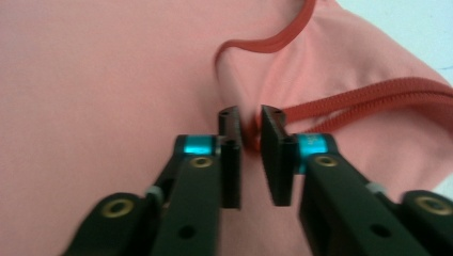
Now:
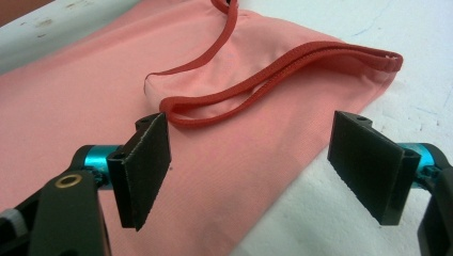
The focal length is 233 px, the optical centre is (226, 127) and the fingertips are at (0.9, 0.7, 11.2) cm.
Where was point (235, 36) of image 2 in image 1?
[311, 26]
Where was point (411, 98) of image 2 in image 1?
out of view
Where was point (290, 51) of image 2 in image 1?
[390, 81]
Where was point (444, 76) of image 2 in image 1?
out of view
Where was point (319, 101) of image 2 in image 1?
[405, 150]
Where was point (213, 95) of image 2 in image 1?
[288, 108]
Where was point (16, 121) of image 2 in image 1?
[16, 54]
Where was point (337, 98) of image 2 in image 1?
[423, 151]
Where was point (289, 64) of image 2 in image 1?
[385, 97]
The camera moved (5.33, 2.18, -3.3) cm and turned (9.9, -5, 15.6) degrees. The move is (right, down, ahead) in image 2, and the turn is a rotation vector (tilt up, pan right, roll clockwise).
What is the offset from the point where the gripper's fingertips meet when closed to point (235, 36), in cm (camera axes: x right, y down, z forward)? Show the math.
Match in image 1: (311, 26)
Lens distortion: small
With the camera's turn undone = (311, 26) rotated by (-9.9, 5, -15.6) degrees = (304, 48)
Disparity in x = 304 − 235 = 69 px
Pixels from centre = 304 − 226 = 78 px
Depth = (focal length × move right − pixels from centre × move ahead) / disparity = (233 × 5.33 − 78 × (-3.3)) / 69 = (1241.89 − (-257.4)) / 69 = 1499.29 / 69 = 21.7 cm
Right of the camera = (x − centre x) × depth / focal length = (235 − 226) × 21.7 / 233 = 0.8 cm
Down from the camera = (y − centre y) × depth / focal length = (36 − 127) × 21.7 / 233 = -8.5 cm
Offset = (right, down, depth) − fingertips = (0.8, -8.5, 21.7) − (0.9, 0.7, 11.2) = (-0.1, -9.2, 10.5) cm
Between the fingers? no
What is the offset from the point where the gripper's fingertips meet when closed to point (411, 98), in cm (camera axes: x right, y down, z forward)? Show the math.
Match in image 1: out of view, so can't triangulate
Depth ≈ 14.9 cm
Right of the camera ≈ 12.0 cm
Down from the camera ≈ -1.9 cm
Offset = (right, down, depth) − fingertips = (12.0, -1.9, 14.9) − (0.9, 0.7, 11.2) = (11.1, -2.6, 3.7) cm
Between the fingers? no
